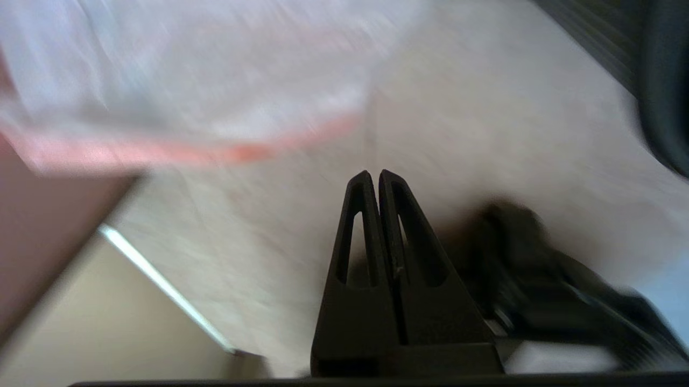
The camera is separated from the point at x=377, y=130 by 47.4 cm.
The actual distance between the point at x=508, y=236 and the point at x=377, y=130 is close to 23.2 cm.
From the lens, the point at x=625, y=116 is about 44.1 cm away.
